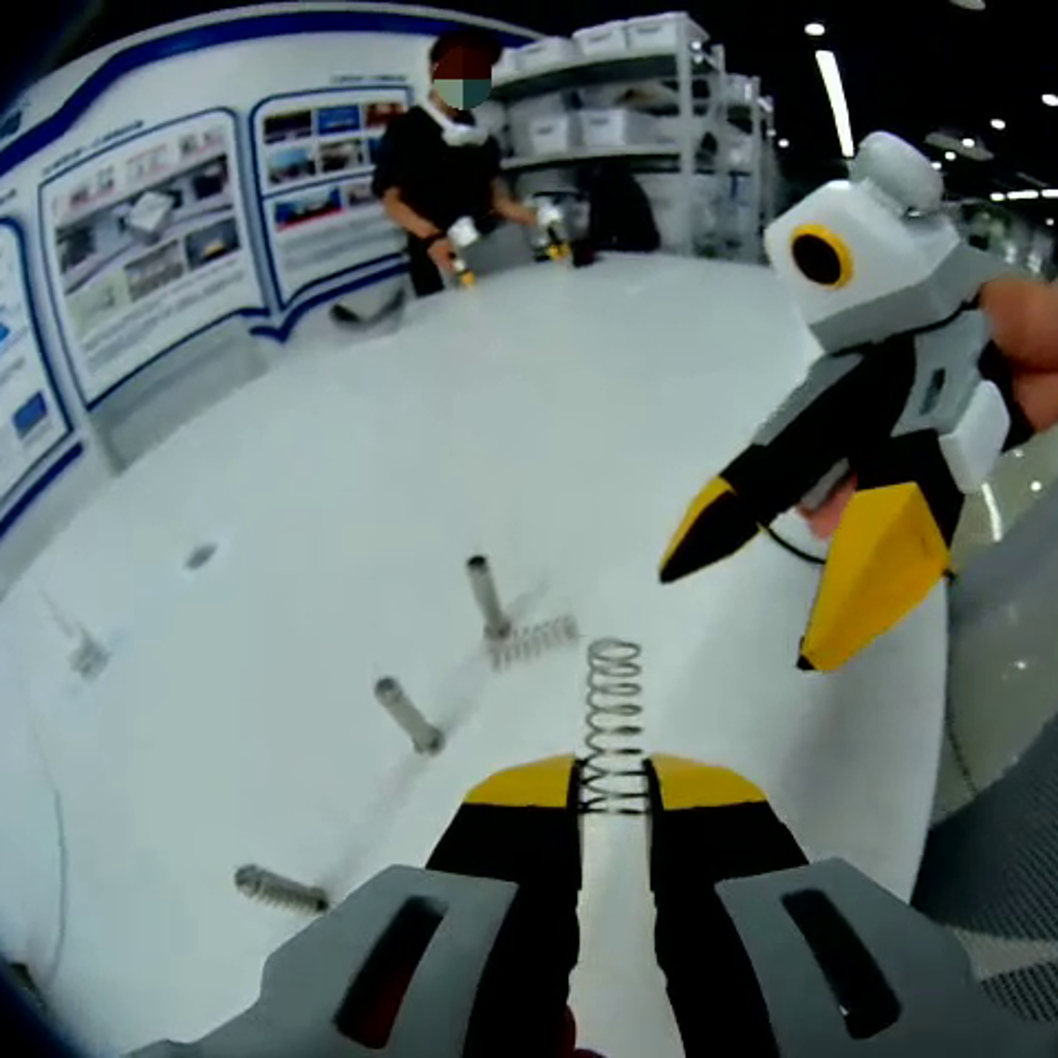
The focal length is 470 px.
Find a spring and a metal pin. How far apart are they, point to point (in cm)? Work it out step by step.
Spring: pixel (556, 633), depth ≈ 26.7 cm
Metal pin: pixel (424, 732), depth ≈ 20.2 cm
Gap in the image plane ≈ 7.2 cm
Depth gap = 26.7 − 20.2 = 6.5 cm
Total distance = √(gap in the image plane² + depth gap²) = √(7.2² + 6.5²) = 9.7 cm
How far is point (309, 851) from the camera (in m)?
0.162
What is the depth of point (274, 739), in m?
0.209
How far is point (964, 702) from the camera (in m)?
0.218
